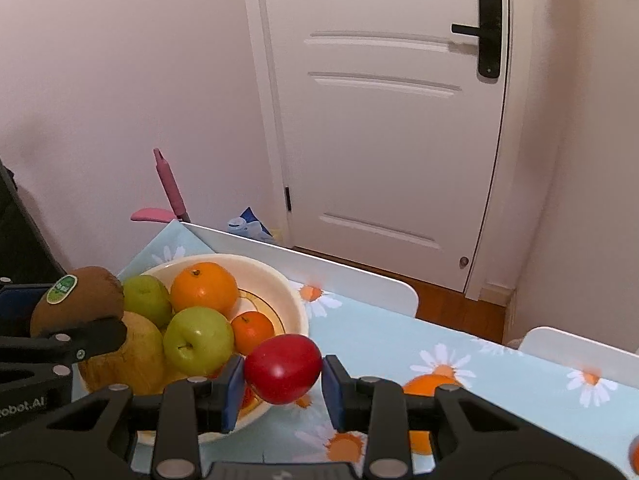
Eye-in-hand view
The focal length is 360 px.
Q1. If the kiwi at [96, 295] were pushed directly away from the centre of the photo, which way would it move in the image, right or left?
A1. left

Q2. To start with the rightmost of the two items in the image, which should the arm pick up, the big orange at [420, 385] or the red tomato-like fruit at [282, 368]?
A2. the big orange

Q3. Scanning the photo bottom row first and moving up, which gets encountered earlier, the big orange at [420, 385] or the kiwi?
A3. the big orange

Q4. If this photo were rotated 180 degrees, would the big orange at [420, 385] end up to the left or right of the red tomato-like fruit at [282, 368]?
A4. left

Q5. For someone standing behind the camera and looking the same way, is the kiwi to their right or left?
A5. left

